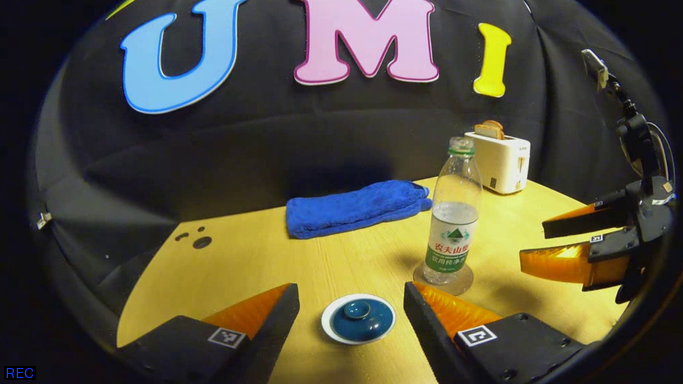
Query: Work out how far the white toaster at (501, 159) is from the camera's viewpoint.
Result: 45.1 cm
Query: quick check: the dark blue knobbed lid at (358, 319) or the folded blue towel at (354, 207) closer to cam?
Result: the dark blue knobbed lid
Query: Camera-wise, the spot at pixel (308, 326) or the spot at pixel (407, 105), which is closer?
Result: the spot at pixel (308, 326)
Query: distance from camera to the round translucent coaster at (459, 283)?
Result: 26.1 cm
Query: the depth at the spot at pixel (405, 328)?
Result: 21.1 cm
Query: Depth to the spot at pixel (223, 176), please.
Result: 46.9 cm
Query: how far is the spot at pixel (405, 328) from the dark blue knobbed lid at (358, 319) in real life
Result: 8.3 cm
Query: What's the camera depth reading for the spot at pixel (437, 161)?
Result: 60.8 cm
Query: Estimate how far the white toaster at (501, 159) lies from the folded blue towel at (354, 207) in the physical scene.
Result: 41.7 cm
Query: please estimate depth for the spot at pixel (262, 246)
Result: 42.7 cm
